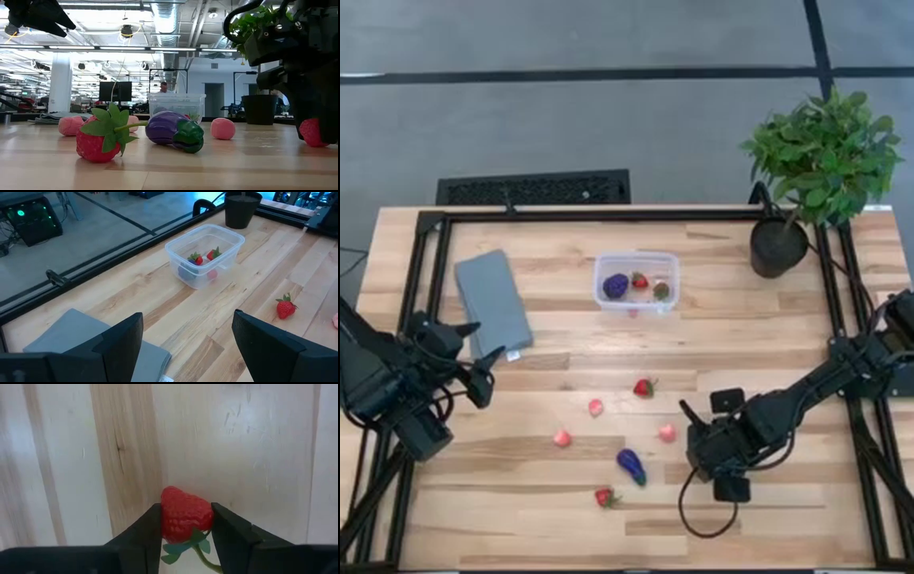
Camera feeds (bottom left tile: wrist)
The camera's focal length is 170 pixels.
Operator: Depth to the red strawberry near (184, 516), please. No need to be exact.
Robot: Roughly 0.09 m.
